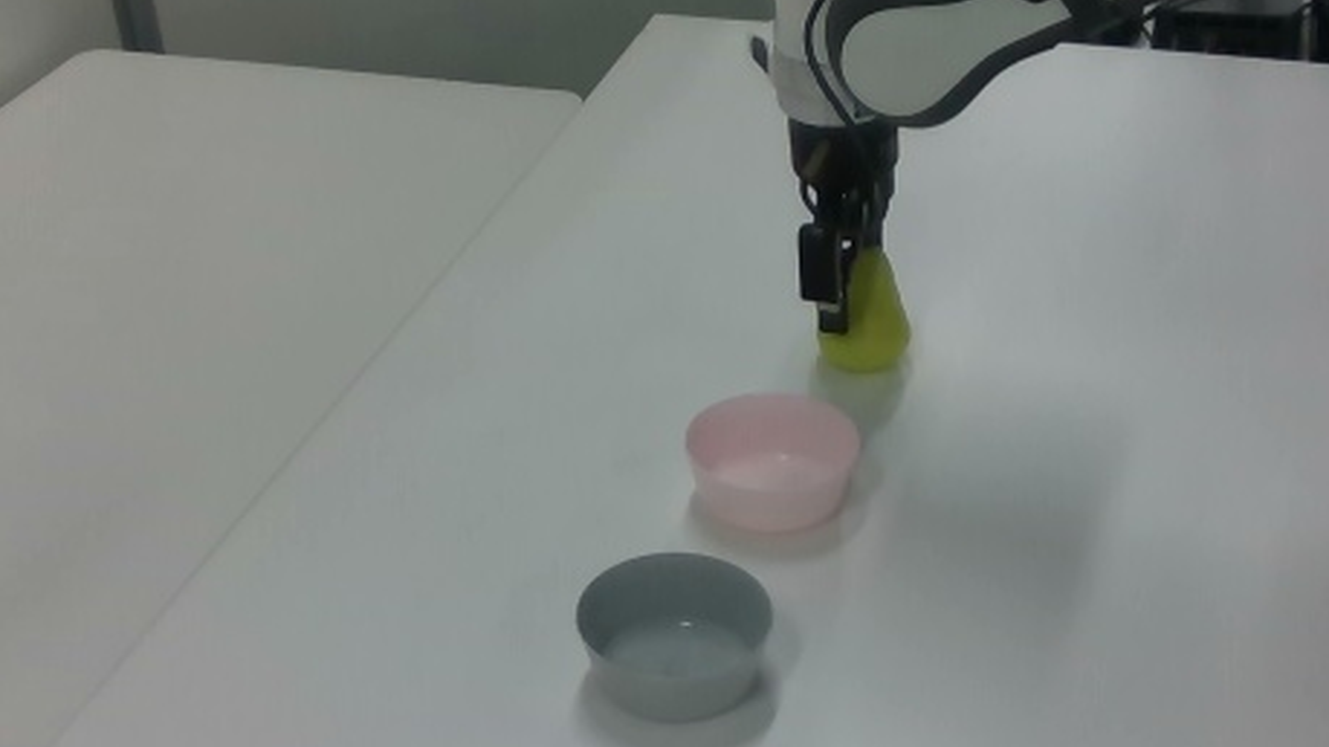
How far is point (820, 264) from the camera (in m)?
1.22
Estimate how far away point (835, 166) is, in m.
1.20
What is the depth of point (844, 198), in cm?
122.1
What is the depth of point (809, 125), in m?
1.20
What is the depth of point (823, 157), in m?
1.20
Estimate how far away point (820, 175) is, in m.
1.21
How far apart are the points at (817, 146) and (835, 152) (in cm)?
1.2
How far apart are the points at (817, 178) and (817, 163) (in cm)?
1.2
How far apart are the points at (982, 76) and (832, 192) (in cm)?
21.5
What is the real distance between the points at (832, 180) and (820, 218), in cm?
2.8
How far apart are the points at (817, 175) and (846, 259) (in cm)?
6.8
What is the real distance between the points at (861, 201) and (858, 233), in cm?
2.2
